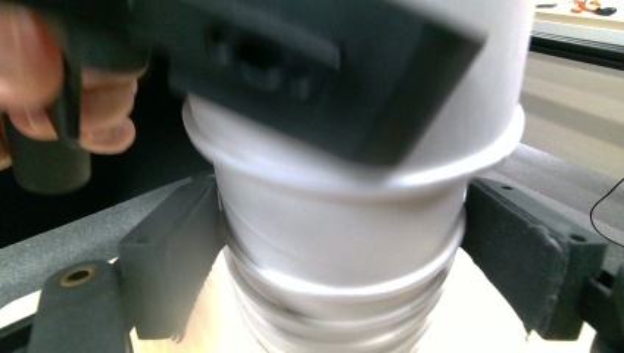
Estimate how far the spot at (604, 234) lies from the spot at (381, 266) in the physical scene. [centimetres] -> 160.6 centimetres.
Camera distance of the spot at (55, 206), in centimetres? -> 128.5 centimetres.
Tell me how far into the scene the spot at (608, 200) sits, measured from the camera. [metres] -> 1.183 metres.
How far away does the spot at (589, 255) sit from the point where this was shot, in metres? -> 0.065 metres.
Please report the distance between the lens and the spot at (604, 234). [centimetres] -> 121.8 centimetres.
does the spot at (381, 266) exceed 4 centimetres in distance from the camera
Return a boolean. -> True
